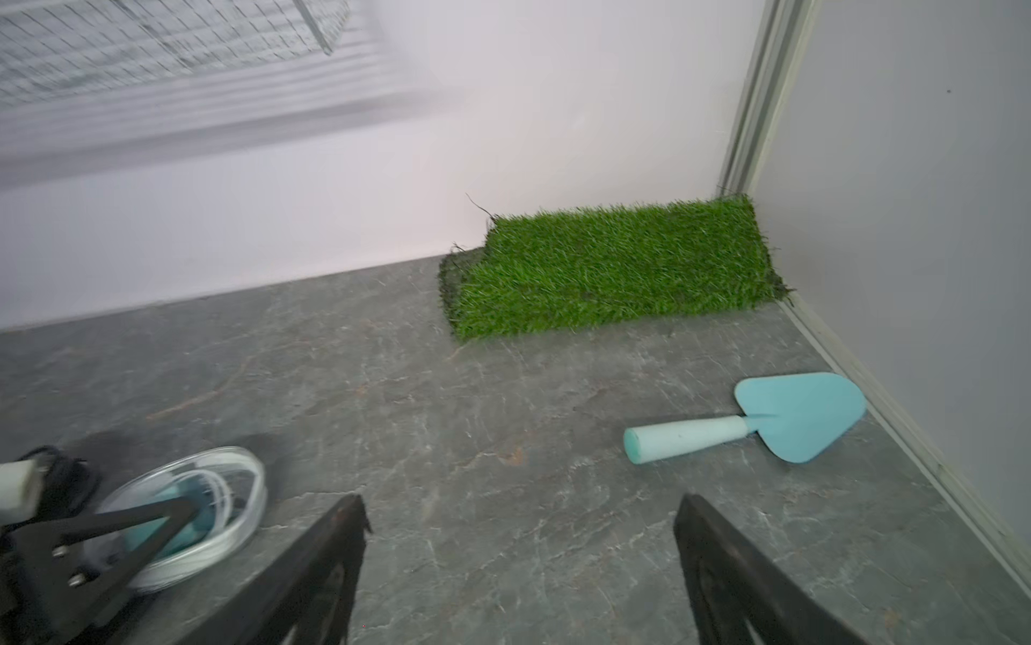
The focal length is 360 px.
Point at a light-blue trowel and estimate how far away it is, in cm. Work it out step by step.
Location: (800, 408)
Edge pixels: (624, 433), (864, 413)
Apparent span = sqrt((864 - 624)**2 + (433 - 413)**2) = 241 px
Real span ~ 19.4 cm
Distance = focal length * real span / apparent span = 360 * 19.4 / 241 = 29.0 cm
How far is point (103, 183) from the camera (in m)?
0.45
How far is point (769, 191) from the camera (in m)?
0.47
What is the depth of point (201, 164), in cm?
44.8
